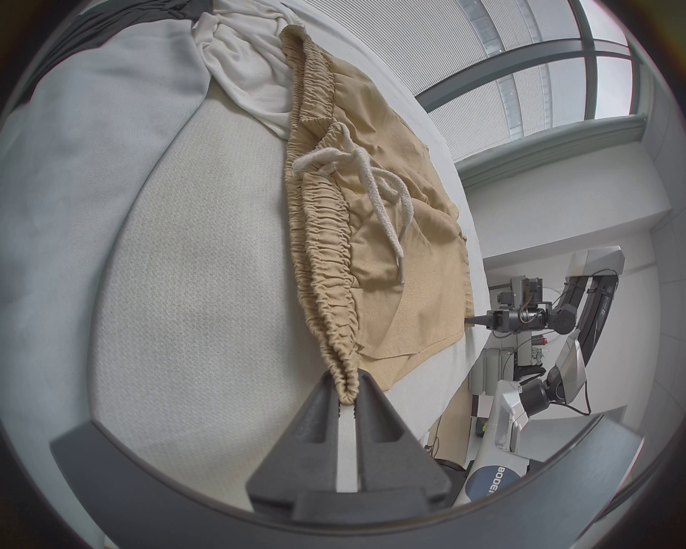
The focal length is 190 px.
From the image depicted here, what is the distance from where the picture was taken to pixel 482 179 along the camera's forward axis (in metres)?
1.451

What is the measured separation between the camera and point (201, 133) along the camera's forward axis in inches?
3.09

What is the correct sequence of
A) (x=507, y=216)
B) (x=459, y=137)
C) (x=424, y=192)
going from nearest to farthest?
(x=424, y=192), (x=459, y=137), (x=507, y=216)

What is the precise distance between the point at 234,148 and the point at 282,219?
59 mm

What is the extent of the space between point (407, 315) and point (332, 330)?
10.6 cm

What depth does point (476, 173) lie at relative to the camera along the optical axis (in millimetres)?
1387

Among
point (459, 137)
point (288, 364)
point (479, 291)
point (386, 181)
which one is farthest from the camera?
point (459, 137)

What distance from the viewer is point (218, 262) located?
8.2cm

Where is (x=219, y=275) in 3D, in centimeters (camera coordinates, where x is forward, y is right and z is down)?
(8.1, -6.1, 0.0)

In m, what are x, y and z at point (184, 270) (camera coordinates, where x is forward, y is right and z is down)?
(0.070, -0.074, -0.002)

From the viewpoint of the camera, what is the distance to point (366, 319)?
118mm

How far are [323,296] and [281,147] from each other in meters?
0.119

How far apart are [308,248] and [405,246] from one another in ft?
0.383

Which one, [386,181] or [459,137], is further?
[459,137]

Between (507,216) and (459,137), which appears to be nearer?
(459,137)

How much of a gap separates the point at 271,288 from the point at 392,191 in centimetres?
10.6

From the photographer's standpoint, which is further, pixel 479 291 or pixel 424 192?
pixel 479 291

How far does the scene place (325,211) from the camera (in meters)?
0.107

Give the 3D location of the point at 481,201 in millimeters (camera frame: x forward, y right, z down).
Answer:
(1585, 1456, -775)

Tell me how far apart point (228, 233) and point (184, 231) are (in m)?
0.023

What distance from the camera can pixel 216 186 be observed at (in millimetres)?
85

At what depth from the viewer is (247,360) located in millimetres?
82

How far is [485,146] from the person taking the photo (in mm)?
1157
